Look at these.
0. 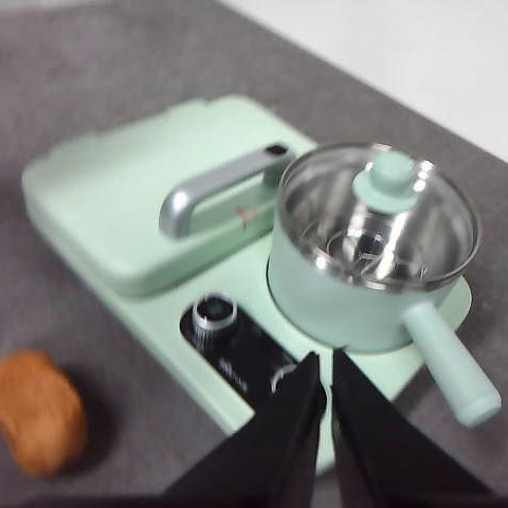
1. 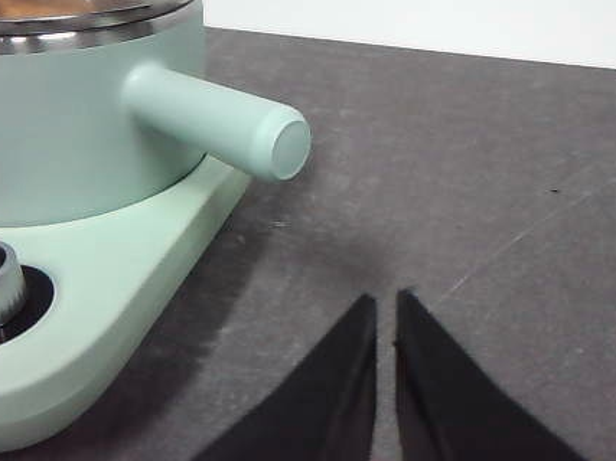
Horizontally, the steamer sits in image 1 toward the left.
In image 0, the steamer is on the right.
